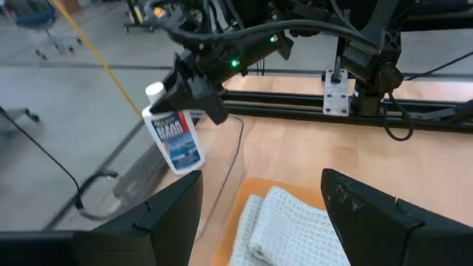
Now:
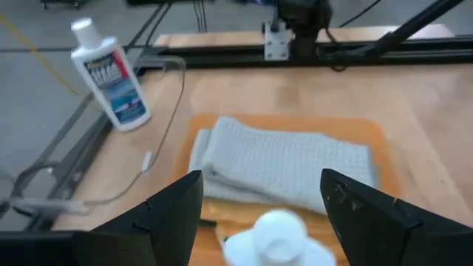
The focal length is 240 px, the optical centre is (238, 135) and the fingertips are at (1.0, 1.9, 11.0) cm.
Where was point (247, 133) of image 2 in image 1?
[300, 209]
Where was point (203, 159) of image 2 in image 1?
[251, 236]
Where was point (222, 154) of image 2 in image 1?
[272, 233]
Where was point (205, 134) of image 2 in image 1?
[255, 202]
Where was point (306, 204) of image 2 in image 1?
out of view
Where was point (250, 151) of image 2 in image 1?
[302, 232]
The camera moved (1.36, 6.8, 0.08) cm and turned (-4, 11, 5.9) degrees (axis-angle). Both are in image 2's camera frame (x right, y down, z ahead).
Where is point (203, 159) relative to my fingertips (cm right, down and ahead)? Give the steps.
Same point in image 1: (251, 236)
Lens distortion: small
Corrected for the turn = (251, 236) rotated by (4, -11, -5.9) degrees = (214, 218)
Shift in y = 218 - 159 = 59 px
Pixels from centre = 218 - 135 = 83 px
Depth = (focal length * move down - pixels from centre * move ahead) / shift = (240 * 6.8 - 83 * 0.08) / 59 = (1632 - 6.64) / 59 = 1625.36 / 59 = 27.5 cm
Right of the camera = (x - centre x) * depth / focal length = (203 - 238) * 27.5 / 240 = -4.0 cm
Down from the camera = (y - centre y) * depth / focal length = (159 - 135) * 27.5 / 240 = 2.8 cm
From the fingertips = (right, down, depth) - fingertips = (-4.0, 2.8, 27.5) - (1.0, 1.9, 11.0) = (-5.0, 0.9, 16.5) cm
Would closing now pinch that exact spot? no
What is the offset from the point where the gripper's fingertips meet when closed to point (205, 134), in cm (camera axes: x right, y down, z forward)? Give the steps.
Same point in image 1: (255, 202)
Lens distortion: small
Corrected for the turn = (255, 202) rotated by (4, -11, -5.9) degrees = (215, 185)
Shift in y = 185 - 134 = 51 px
Pixels from centre = 185 - 135 = 50 px
Depth = (focal length * move down - pixels from centre * move ahead) / shift = (240 * 6.8 - 50 * 0.08) / 51 = (1632 - 4) / 51 = 1628 / 51 = 31.9 cm
Right of the camera = (x - centre x) * depth / focal length = (205 - 238) * 31.9 / 240 = -4.4 cm
Down from the camera = (y - centre y) * depth / focal length = (134 - 135) * 31.9 / 240 = -0.1 cm
From the fingertips = (right, down, depth) - fingertips = (-4.4, -0.1, 31.9) - (1.0, 1.9, 11.0) = (-5.4, -2.0, 20.9) cm
Would closing now pinch that exact spot? no
